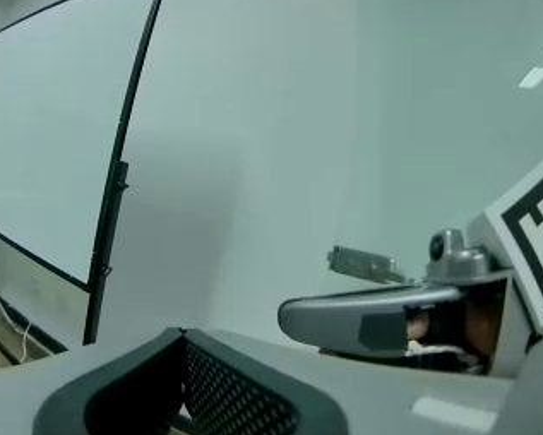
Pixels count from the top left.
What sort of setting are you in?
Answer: You are indoors, at a light-coloured surface in front of a pale wall.
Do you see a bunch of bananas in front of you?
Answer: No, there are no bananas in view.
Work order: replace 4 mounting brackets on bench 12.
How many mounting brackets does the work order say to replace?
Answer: The work order says to replace 4 mounting brackets.
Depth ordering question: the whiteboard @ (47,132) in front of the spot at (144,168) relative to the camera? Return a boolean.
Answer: True
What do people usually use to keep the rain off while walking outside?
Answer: An umbrella
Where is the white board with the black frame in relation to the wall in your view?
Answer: It is in front of the pale wall, on the left side of your view.
